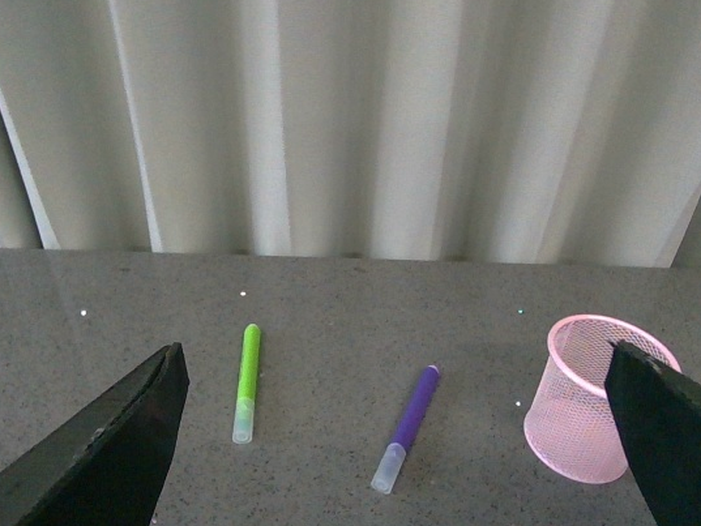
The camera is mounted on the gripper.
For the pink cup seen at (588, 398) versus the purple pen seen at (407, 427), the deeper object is the purple pen.
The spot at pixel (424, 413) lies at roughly 17.7 inches from the camera.
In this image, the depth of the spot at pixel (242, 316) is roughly 21.7 inches.
